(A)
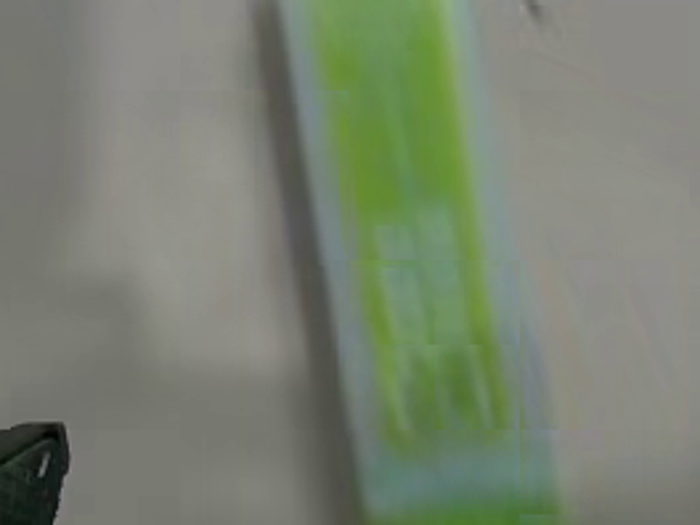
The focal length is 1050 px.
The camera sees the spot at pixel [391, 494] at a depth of 147mm.
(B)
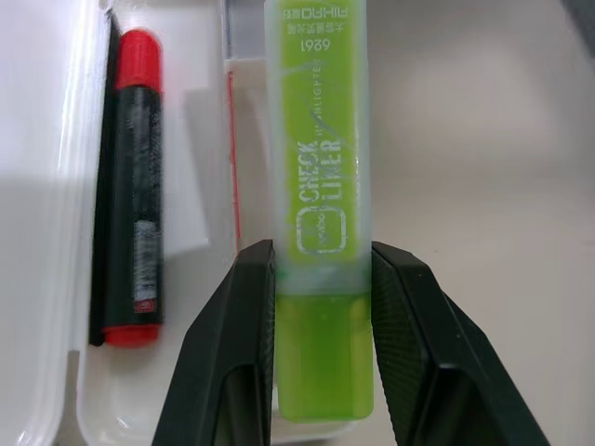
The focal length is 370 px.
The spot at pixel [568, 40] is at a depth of 180mm.
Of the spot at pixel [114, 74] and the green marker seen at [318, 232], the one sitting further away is the spot at pixel [114, 74].
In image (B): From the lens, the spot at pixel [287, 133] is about 86mm away.
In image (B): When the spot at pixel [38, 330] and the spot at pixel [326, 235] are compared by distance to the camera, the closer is the spot at pixel [326, 235].
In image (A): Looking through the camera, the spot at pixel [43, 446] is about 97mm away.
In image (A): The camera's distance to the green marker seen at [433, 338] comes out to 147mm.
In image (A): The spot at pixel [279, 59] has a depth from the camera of 160mm.
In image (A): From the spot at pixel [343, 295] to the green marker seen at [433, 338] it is 15mm.
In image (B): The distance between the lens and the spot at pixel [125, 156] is 123mm.
